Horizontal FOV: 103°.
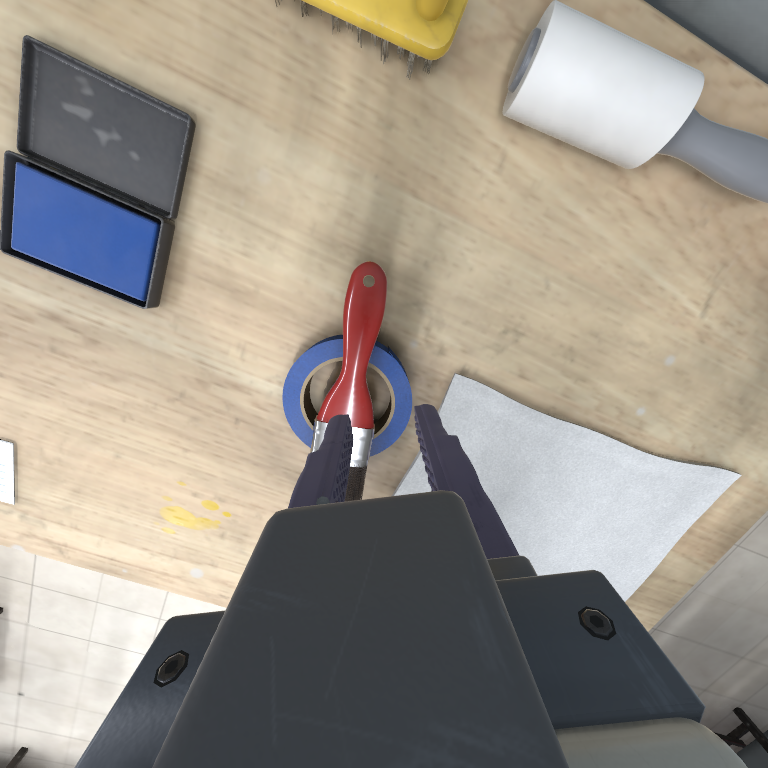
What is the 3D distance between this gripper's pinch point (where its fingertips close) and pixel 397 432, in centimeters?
10.8

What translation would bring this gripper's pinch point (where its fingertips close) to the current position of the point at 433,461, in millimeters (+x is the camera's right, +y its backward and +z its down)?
(19, 55, 7)

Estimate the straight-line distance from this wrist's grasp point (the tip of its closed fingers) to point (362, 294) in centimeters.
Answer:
10.4

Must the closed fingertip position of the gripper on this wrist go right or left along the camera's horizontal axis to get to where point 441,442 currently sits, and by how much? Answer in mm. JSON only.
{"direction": "right", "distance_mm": 23}

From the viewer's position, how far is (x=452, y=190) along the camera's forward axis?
9.32 inches

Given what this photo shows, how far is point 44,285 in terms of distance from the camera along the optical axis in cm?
25.4

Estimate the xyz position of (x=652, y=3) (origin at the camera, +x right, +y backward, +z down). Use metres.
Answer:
(0.183, -0.207, -0.259)

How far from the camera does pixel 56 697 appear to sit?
1.775 m

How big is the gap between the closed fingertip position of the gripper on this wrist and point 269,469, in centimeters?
19.7

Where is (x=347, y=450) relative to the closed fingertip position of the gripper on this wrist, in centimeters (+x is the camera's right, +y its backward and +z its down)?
(-1.7, 2.4, 1.0)

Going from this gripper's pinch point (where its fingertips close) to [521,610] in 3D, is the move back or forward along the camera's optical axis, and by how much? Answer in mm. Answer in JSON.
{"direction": "back", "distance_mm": 117}

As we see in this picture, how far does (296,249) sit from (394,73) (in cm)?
13.9

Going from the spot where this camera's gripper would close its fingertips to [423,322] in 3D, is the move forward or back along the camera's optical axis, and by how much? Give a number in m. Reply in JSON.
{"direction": "forward", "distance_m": 0.100}

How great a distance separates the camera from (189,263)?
250 mm

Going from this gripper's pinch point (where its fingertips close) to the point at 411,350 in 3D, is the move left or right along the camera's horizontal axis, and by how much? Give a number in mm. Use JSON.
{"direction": "right", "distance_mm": 25}

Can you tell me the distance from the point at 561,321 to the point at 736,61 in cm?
20.6

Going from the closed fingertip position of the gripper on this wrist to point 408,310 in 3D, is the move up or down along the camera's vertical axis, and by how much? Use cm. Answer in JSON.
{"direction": "up", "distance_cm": 8.6}

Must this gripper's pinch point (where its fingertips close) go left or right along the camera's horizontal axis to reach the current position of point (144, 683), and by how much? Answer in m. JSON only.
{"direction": "left", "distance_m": 0.037}

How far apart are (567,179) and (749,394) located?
27.5 cm

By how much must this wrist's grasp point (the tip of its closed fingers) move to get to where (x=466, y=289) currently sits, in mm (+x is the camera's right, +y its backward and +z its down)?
(71, -92, -102)
